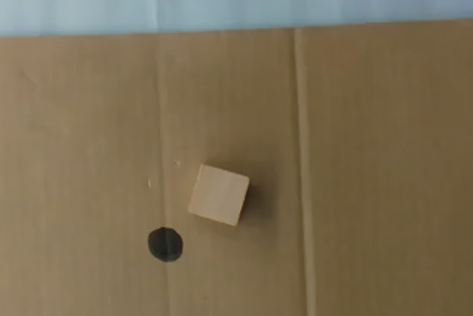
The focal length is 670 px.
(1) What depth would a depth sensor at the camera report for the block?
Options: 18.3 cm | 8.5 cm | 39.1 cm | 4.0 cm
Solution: 39.1 cm
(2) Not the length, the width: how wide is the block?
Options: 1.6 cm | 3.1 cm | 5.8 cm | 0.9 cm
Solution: 3.1 cm
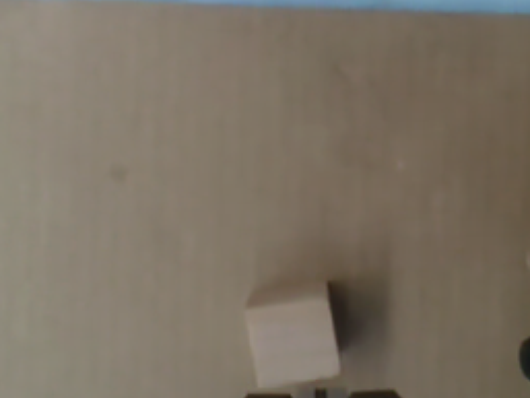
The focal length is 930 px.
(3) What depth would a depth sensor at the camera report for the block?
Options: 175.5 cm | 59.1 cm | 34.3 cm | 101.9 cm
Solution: 34.3 cm
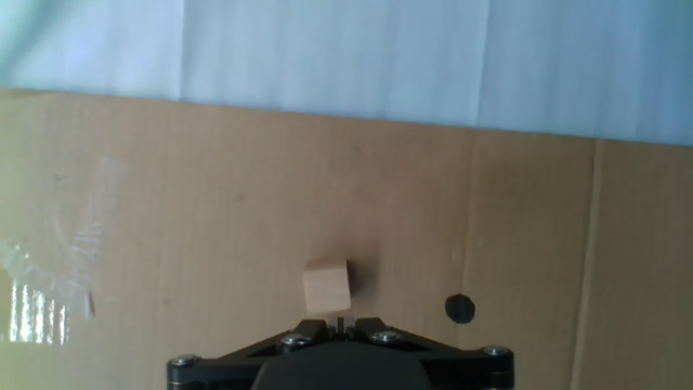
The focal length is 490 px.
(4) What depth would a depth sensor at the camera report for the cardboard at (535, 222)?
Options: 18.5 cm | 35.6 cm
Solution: 35.6 cm
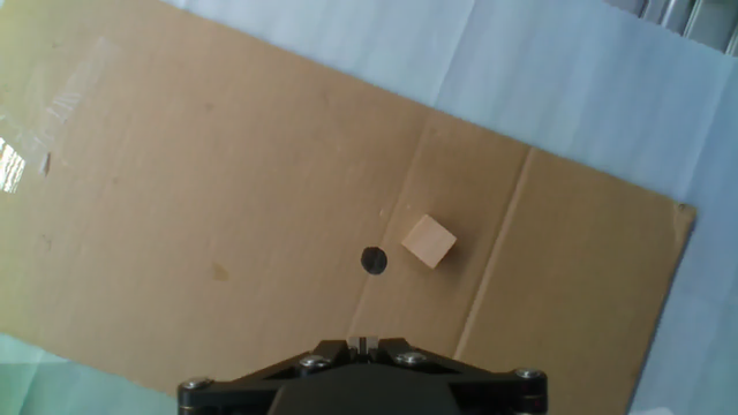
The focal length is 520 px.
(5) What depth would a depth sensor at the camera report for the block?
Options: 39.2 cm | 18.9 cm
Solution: 39.2 cm
